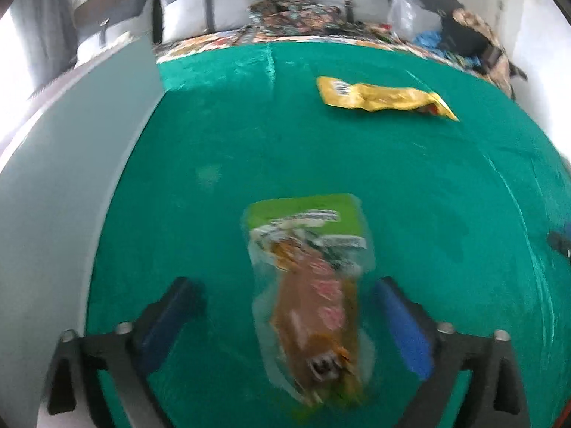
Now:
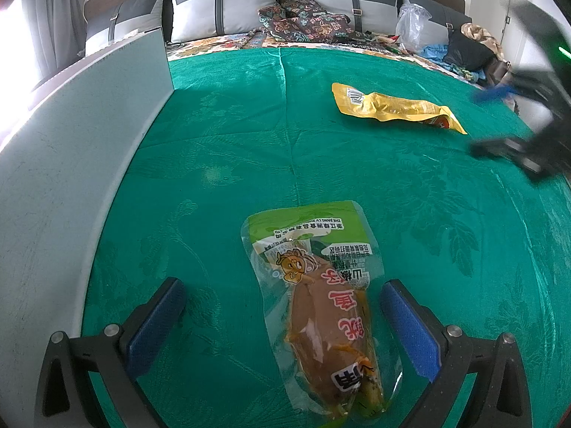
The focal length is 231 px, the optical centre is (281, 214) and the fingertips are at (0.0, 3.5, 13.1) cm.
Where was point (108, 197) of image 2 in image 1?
[105, 201]
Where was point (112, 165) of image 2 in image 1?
[107, 171]
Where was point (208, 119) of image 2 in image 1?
[200, 119]
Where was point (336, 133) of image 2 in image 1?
[325, 125]
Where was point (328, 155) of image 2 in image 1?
[318, 146]
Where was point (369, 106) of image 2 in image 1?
[356, 97]
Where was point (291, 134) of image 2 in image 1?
[281, 128]
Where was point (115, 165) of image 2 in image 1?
[110, 170]
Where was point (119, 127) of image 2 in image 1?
[113, 133]
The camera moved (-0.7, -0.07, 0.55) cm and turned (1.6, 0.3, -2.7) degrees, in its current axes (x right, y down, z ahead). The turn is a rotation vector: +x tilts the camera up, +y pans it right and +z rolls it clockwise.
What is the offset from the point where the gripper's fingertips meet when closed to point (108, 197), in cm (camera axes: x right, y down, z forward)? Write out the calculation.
In image 1: (105, 201)
Lens distortion: too large to triangulate
Depth by eye ≈ 14.0 cm
Right of the camera ≈ -13.2 cm
Down from the camera ≈ -1.3 cm
From the fingertips = (right, down, depth) - fingertips = (-13.2, -1.3, 14.0) - (0.0, 3.5, 13.1) = (-13.2, -4.8, 0.9) cm
Would closing now pinch that exact spot? no
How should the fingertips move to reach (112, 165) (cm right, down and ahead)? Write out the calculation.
In image 1: (107, 171)
Lens distortion: too large to triangulate
Depth by eye ≈ 14.5 cm
Right of the camera ≈ -13.6 cm
Down from the camera ≈ -3.9 cm
From the fingertips = (right, down, depth) - fingertips = (-13.6, -3.9, 14.5) - (0.0, 3.5, 13.1) = (-13.6, -7.4, 1.4) cm
Would closing now pinch that exact spot? no
